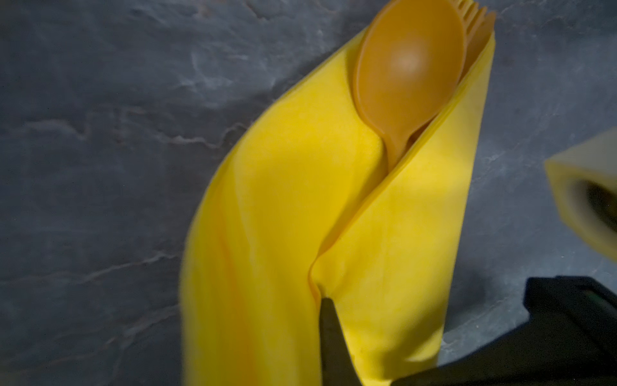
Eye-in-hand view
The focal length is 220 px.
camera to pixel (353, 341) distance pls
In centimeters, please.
10.2
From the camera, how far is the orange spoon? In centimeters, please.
8.2
